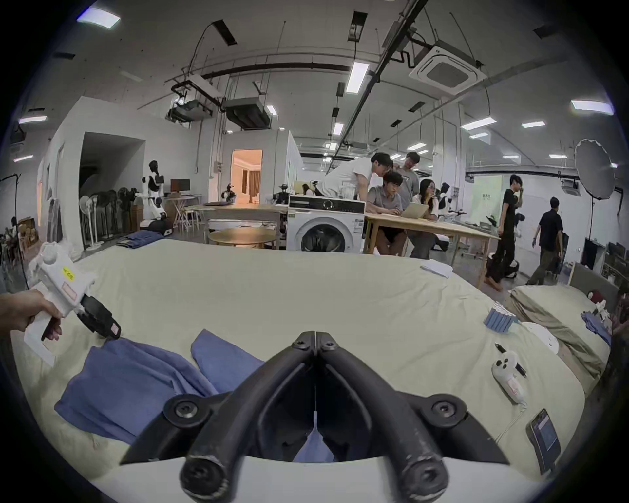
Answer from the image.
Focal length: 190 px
Q: Now determine: pixel x=411, y=156 or pixel x=267, y=239, which is farther from the camera?
Options: pixel x=411, y=156 | pixel x=267, y=239
A: pixel x=411, y=156
Q: Work out how far pixel x=365, y=136 is from the camera's viewpoint.
Options: 3.9m | 7.9m | 0.9m | 1.9m
A: 7.9m
Q: Which one is farther, camera-wise: pixel x=288, y=135 or pixel x=155, y=189?
Options: pixel x=155, y=189 | pixel x=288, y=135
A: pixel x=288, y=135
Q: Length of the straight line joining pixel x=365, y=136 and pixel x=419, y=107?
Options: 3.1m | 6.6m | 4.5m
A: 3.1m
Q: Which is farther away in this picture, pixel x=362, y=385 or pixel x=419, y=107?
Options: pixel x=362, y=385 | pixel x=419, y=107
A: pixel x=419, y=107
